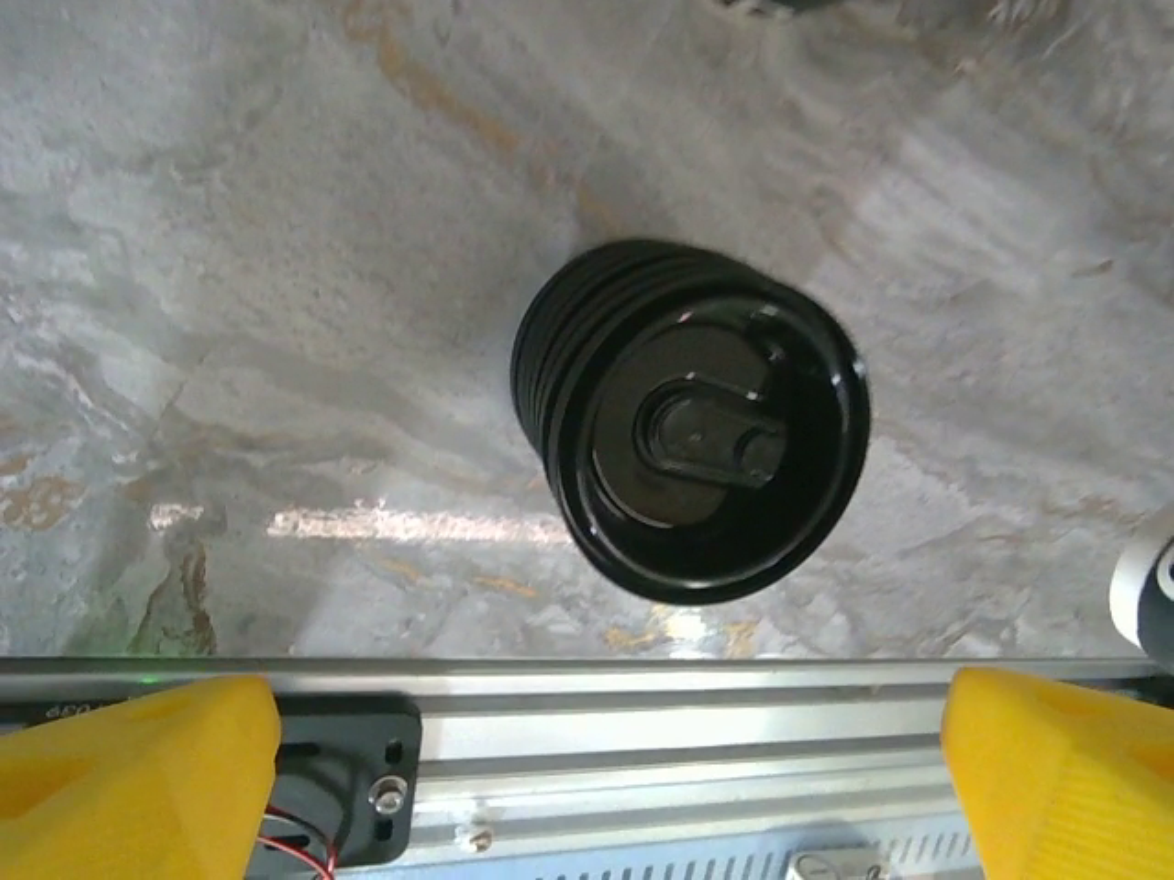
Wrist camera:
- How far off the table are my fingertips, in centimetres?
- I'd estimate 17.5 centimetres.
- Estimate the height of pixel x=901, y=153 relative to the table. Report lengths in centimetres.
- It's 0.0 centimetres up.
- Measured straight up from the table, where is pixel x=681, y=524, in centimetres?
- It's 6.5 centimetres up.
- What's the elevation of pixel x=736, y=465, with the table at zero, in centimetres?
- It's 7.2 centimetres up.
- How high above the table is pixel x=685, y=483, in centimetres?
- Its height is 6.8 centimetres.
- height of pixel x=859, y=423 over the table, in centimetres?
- It's 8.9 centimetres up.
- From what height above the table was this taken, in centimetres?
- The camera is at 25.1 centimetres.
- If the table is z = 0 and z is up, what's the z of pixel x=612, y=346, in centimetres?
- Its height is 8.6 centimetres.
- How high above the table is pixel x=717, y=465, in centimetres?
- It's 7.2 centimetres up.
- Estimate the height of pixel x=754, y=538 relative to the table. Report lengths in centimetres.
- Its height is 7.9 centimetres.
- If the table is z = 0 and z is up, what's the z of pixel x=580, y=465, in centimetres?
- Its height is 8.6 centimetres.
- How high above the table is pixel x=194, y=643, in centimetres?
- It's 0.0 centimetres up.
